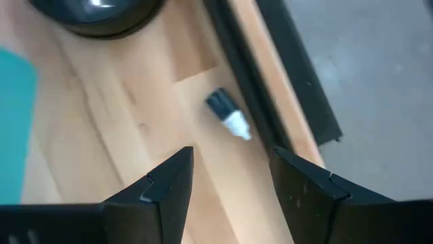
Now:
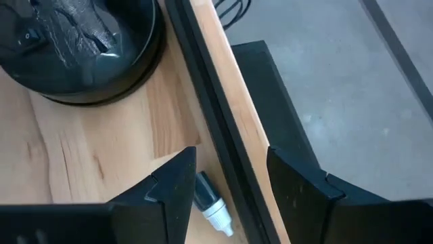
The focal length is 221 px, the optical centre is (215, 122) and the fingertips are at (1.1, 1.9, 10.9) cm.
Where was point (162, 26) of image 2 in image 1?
out of view
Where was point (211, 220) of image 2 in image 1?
[229, 128]
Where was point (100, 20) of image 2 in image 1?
out of view
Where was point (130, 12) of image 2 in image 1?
out of view
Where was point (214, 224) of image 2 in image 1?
[232, 130]
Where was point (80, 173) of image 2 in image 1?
[114, 101]
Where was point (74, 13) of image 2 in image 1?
out of view
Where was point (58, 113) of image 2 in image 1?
[84, 47]
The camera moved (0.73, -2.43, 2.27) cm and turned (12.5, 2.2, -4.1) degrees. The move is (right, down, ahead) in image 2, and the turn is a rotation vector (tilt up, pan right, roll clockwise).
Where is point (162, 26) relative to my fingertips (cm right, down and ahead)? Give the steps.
Same point in image 1: out of view, so can't triangulate
Depth by eye ≈ 18.6 cm
Right of the camera = (x - centre x) · depth / focal length = (162 - 215) · 18.6 / 221 = -4.5 cm
Down from the camera = (y - centre y) · depth / focal length = (26 - 122) · 18.6 / 221 = -8.1 cm
Offset = (right, down, depth) - fingertips = (-4.5, -8.1, 18.6) - (1.1, 1.9, 10.9) = (-5.6, -10.0, 7.7) cm
Is that point where the fingertips would close? no
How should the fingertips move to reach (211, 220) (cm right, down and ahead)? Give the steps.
Same point in image 1: (229, 128)
Lens distortion: small
With the camera's turn undone = (229, 128) rotated by (-12.5, -2.2, 4.1) degrees = (219, 178)
Parallax in y = 178 - 220 = -42 px
Pixels from centre = 178 - 122 = 56 px
Depth = (focal length · move down - pixels from centre · move ahead) / parallax = (221 · (-2.43) - 56 · 2.27) / (-42) = (-537.03 - 127.12) / (-42) = -664.15 / (-42) = 15.8 cm
Right of the camera = (x - centre x) · depth / focal length = (211 - 215) · 15.8 / 221 = -0.3 cm
Down from the camera = (y - centre y) · depth / focal length = (220 - 122) · 15.8 / 221 = 7.0 cm
Offset = (right, down, depth) - fingertips = (-0.3, 7.0, 15.8) - (1.1, 1.9, 10.9) = (-1.4, 5.1, 4.9) cm
Is that point where the fingertips would close? no
